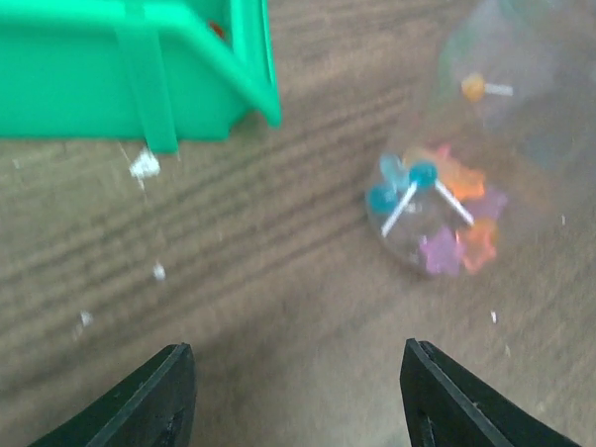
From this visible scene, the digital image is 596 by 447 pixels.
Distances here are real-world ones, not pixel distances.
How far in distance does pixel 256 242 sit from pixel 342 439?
90 mm

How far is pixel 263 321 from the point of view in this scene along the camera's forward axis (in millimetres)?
166

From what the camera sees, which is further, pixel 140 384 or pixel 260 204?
pixel 260 204

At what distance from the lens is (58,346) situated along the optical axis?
15.0 centimetres

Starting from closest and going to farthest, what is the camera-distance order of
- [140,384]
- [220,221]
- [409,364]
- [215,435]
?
[140,384]
[409,364]
[215,435]
[220,221]

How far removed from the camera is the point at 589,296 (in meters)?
0.20

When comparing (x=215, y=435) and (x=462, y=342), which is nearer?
(x=215, y=435)

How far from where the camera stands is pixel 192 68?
15.6cm

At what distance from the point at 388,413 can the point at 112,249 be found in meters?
0.14

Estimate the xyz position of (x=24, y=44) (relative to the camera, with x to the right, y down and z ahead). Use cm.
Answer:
(-9.8, -6.5, 13.8)

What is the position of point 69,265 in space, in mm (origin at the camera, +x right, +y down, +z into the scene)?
(-98, 18, 166)

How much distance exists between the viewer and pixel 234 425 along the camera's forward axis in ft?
0.48

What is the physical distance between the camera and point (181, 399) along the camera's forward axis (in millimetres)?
84

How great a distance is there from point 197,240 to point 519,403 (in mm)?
159

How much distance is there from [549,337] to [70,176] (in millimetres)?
242

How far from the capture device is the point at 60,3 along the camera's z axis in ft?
0.42

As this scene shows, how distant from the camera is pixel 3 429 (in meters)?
0.14

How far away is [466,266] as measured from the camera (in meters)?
0.19

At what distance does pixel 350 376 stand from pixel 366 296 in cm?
3.7

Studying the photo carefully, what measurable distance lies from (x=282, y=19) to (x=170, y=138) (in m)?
0.14

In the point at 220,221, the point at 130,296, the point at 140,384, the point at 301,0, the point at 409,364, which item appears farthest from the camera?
the point at 301,0

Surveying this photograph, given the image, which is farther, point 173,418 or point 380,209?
point 380,209

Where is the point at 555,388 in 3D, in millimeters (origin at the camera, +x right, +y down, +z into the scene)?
(115, 74, 171)
